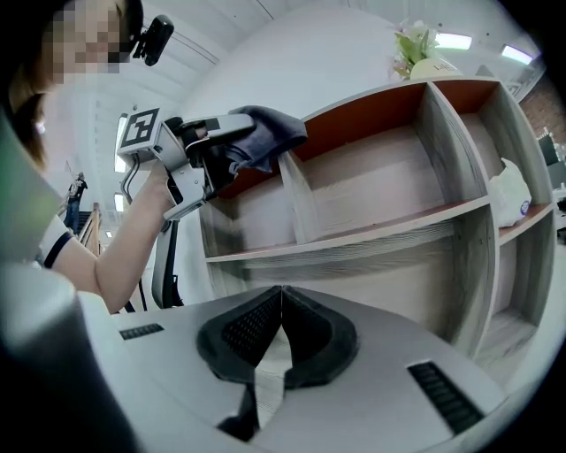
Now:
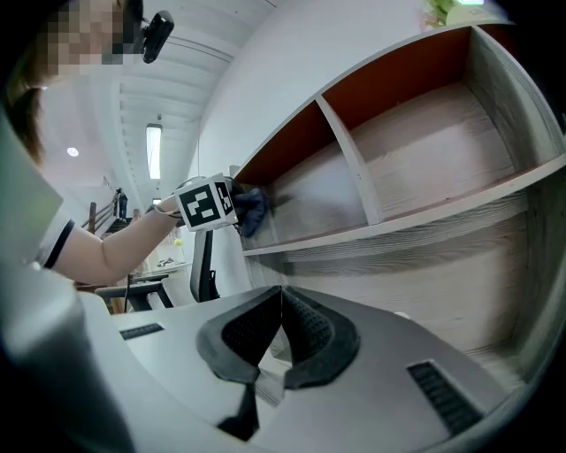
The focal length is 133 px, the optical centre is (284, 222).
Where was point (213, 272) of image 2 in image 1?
[175, 276]
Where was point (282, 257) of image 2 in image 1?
[241, 264]
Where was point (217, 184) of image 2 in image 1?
moved
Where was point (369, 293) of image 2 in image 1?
hidden
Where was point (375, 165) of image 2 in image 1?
[320, 193]
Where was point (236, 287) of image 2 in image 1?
[198, 291]
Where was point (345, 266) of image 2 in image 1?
[292, 273]
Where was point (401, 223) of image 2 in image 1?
[318, 245]
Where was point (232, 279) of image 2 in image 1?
[194, 283]
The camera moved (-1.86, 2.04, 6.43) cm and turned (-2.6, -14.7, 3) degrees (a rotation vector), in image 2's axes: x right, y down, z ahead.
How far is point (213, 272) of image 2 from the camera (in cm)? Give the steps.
Same point in image 1: (175, 276)
Lens distortion: too large to triangulate
Depth ≈ 69.1 cm
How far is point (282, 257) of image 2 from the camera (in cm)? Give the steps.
Same point in image 1: (241, 264)
Lens distortion: small
With the camera's turn undone = (241, 264) rotated by (2.6, 14.7, -3) degrees = (279, 257)
Shift in x = 279 - 282 = -3 px, too small to triangulate
Depth ≈ 40.4 cm
